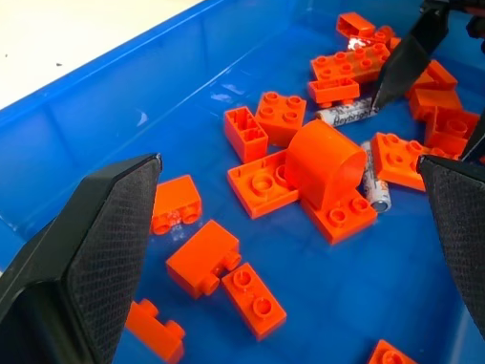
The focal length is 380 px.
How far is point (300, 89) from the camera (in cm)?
28.7
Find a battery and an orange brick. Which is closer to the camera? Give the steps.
Battery: at (375, 188), depth ≈ 21.0 cm
Orange brick: at (263, 313), depth ≈ 16.0 cm
Depths: 16.0 < 21.0
Closer to the camera: orange brick
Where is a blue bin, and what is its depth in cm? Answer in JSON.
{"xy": [157, 94], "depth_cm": 24.3}
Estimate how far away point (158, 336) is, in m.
0.146
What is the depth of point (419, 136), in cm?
25.7
